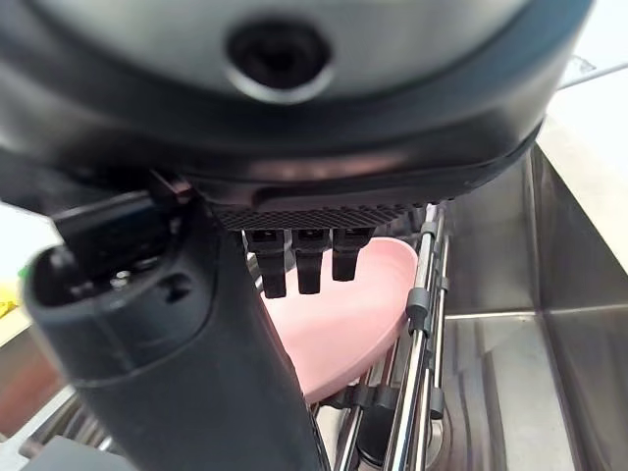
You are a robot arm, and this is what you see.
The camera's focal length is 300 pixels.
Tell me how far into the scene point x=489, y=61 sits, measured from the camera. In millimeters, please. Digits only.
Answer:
46
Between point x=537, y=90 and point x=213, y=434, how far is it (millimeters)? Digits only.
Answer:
93
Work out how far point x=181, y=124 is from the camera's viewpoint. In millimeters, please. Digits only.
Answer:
46
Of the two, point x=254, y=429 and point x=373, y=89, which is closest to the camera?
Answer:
point x=373, y=89
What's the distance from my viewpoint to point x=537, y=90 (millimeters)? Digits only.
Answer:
52
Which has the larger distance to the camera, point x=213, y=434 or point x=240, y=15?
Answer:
point x=213, y=434
